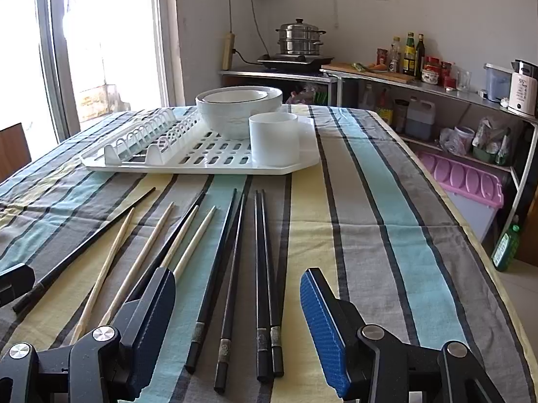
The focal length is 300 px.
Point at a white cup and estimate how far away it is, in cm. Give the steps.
Pixel: (274, 132)
Edge pixels: (250, 141), (298, 137)
Span in the image = √((298 - 250)² + (141 - 137)²) = 48 px
True span ≈ 6.6 cm
Depth = focal length · true span / span in the image = 300 · 6.6 / 48 = 41.2 cm
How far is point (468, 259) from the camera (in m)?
0.230
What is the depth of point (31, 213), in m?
0.349
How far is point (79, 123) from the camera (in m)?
1.263
